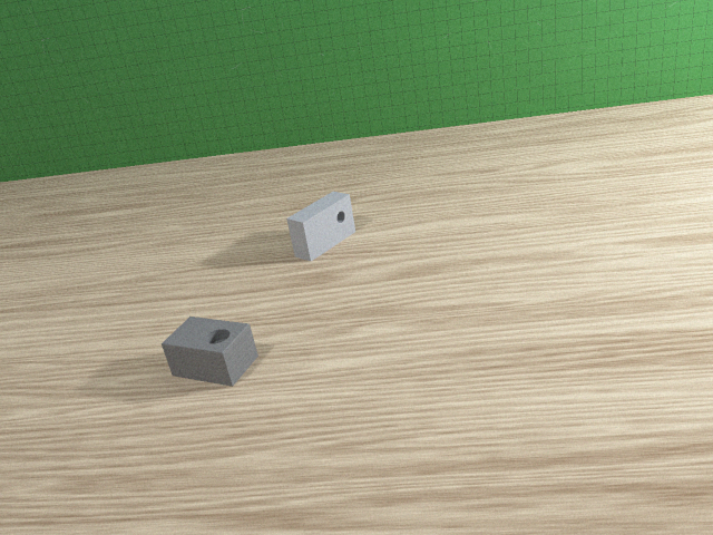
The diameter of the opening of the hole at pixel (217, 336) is 2.0 cm.
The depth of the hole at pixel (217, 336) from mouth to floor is 1.0 cm.
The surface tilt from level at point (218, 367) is 90°.
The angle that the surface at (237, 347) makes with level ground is 89°.
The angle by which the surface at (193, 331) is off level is 0°.
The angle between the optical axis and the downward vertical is 61°.
